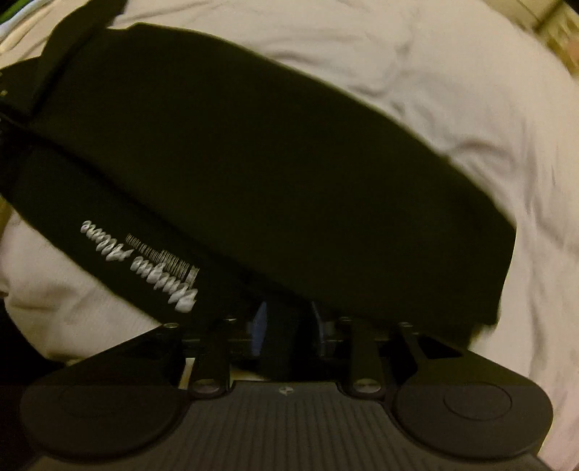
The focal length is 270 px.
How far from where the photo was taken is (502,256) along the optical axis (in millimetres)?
206

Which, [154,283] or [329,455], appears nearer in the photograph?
[329,455]

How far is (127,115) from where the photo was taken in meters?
0.183

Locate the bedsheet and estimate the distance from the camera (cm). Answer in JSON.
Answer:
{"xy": [470, 91], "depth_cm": 25.4}

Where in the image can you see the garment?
[271,163]

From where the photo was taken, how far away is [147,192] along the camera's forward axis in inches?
6.91

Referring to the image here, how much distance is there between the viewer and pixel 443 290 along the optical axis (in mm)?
186

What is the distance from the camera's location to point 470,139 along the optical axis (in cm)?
25.1

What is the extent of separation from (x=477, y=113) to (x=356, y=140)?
0.209 meters

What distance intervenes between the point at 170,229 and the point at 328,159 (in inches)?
4.97

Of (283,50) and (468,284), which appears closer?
(468,284)

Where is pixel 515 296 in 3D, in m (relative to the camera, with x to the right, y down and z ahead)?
(0.246, 0.050, 0.209)

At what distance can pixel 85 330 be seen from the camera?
152mm

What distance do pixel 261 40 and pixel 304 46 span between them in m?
0.056

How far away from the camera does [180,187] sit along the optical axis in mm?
178

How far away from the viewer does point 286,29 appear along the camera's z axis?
277mm

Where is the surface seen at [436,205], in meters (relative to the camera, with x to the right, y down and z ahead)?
(0.126, -0.037, 0.199)

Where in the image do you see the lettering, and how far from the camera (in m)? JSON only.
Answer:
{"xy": [144, 261], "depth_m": 0.168}

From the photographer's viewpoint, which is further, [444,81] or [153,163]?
[444,81]

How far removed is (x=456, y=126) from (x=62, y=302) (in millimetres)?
438
